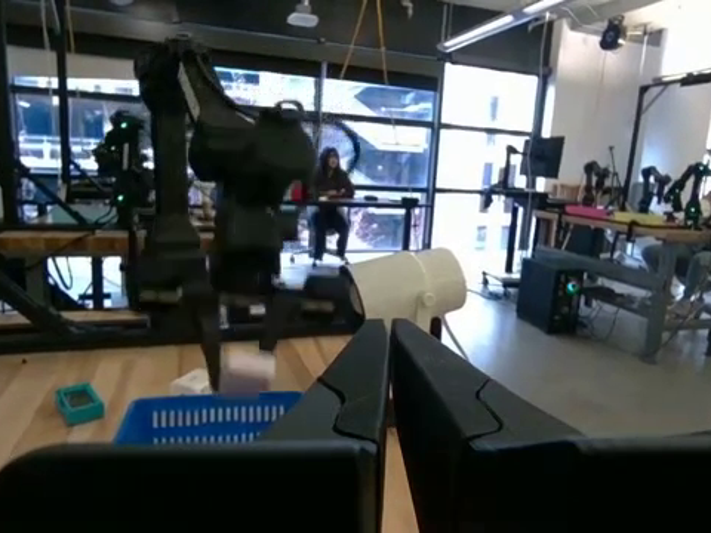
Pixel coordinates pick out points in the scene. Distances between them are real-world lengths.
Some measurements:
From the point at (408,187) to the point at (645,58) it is 2.36 m.
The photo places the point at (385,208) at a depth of 4.49 m.
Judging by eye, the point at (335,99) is 4.31 m from the camera.
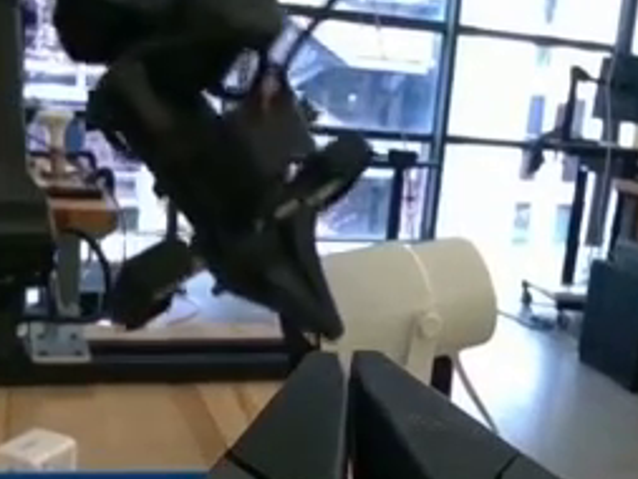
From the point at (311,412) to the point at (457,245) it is 0.59 m.
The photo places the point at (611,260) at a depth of 3.47 m.
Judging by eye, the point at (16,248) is 0.67 m from the camera.
